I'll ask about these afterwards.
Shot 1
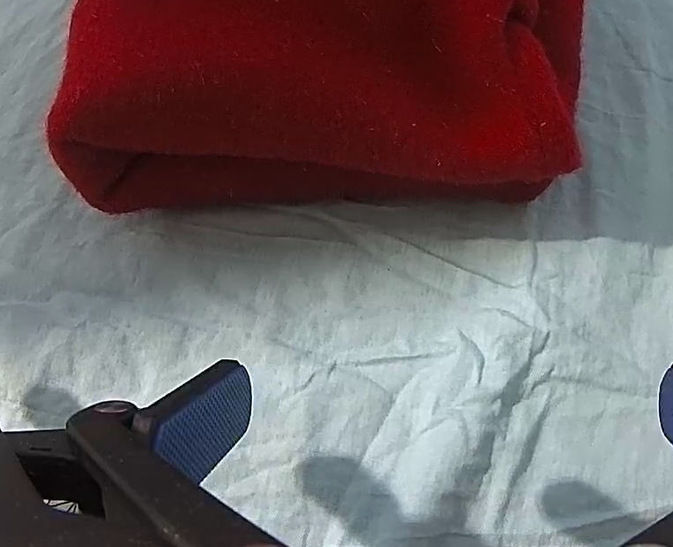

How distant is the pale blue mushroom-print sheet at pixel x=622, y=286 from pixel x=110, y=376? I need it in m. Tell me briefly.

My estimate is 0.229 metres.

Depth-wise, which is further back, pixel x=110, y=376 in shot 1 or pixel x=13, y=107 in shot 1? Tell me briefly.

The farther one is pixel x=13, y=107 in shot 1.

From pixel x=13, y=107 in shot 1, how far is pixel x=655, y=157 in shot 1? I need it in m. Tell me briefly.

Close to 0.358 metres.

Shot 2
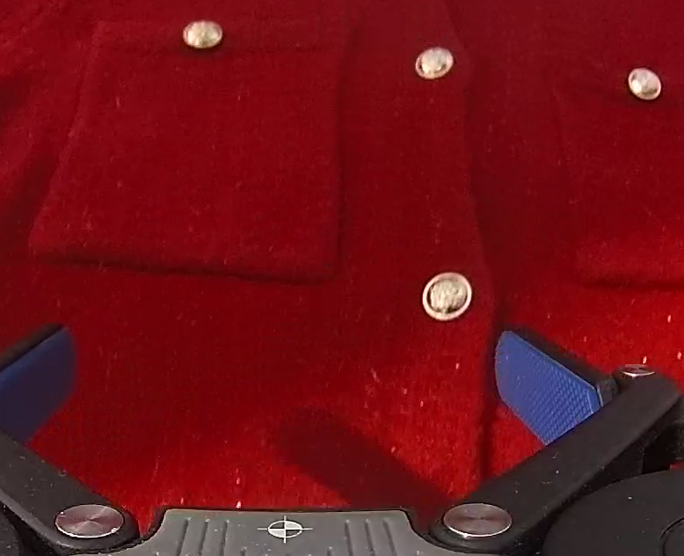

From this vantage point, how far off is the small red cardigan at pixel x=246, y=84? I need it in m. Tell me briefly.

The depth is 0.276 metres.

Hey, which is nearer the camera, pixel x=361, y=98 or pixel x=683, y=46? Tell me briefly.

Going with pixel x=361, y=98.

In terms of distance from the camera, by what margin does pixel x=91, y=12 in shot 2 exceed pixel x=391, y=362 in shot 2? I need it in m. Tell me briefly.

Approximately 0.059 metres.

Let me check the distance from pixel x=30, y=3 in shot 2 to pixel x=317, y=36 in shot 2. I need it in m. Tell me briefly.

Roughly 0.149 metres in a straight line.

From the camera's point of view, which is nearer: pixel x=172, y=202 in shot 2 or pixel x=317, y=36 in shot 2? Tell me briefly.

That's pixel x=172, y=202 in shot 2.

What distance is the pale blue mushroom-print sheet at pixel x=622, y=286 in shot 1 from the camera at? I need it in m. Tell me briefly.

Looks like 0.278 metres.

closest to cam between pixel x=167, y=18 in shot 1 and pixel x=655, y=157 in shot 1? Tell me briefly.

It looks like pixel x=167, y=18 in shot 1 is nearer.

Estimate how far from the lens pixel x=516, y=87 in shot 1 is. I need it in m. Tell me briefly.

I'd say 0.238 metres.

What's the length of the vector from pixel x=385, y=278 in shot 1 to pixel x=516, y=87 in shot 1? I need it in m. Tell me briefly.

Roughly 0.100 metres in a straight line.

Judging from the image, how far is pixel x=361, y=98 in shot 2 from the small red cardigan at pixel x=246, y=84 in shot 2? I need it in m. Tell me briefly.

Somewhere around 0.051 metres.

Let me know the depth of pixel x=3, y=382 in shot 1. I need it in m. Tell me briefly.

Approximately 0.269 metres.

